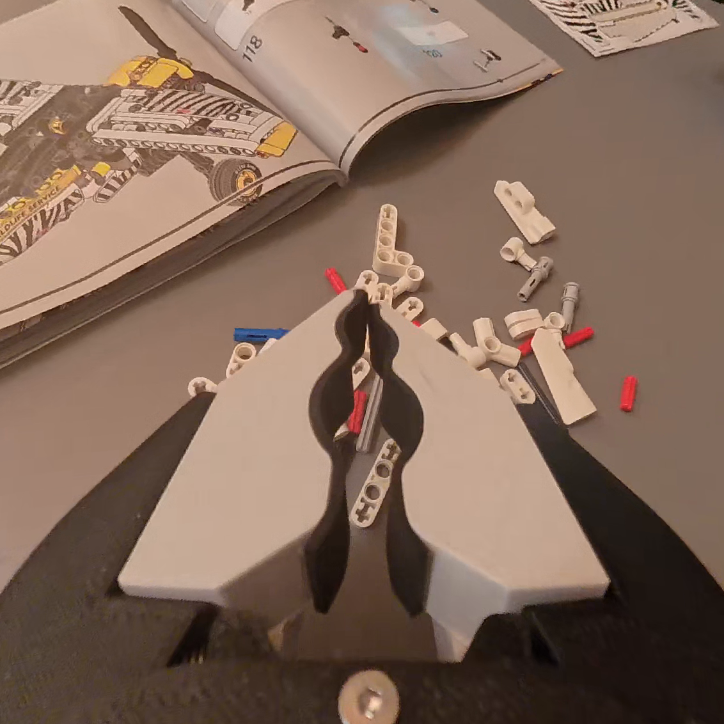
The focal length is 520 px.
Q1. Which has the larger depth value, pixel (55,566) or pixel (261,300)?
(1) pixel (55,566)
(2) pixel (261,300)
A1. (2) pixel (261,300)

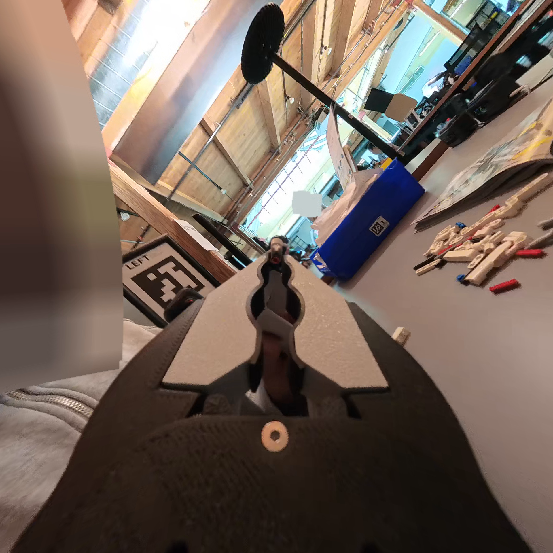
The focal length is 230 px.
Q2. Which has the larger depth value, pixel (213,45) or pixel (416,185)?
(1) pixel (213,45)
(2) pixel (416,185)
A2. (1) pixel (213,45)

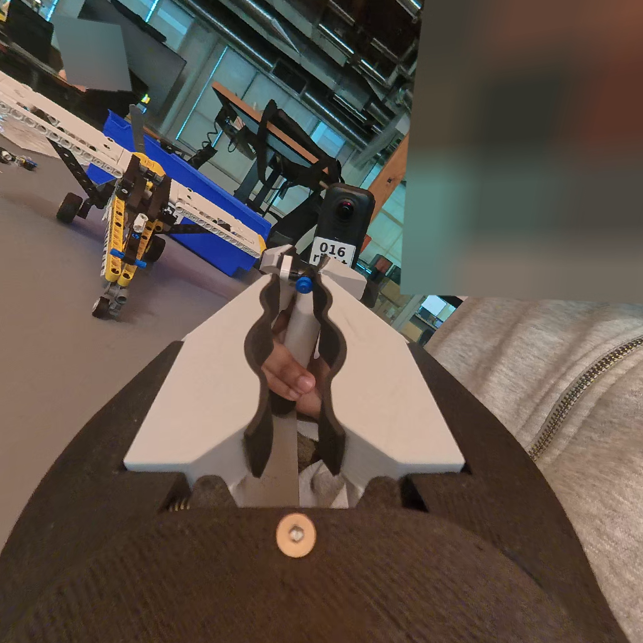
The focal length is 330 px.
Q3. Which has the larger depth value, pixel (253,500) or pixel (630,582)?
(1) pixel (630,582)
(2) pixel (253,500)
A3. (2) pixel (253,500)

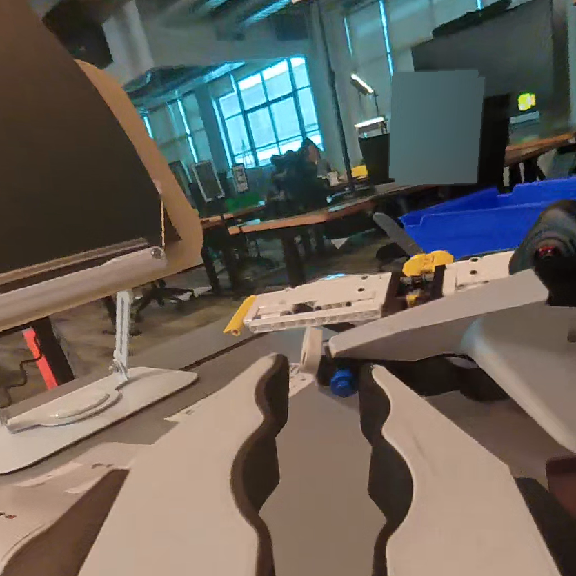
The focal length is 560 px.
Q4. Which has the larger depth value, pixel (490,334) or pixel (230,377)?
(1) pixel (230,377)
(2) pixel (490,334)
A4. (1) pixel (230,377)

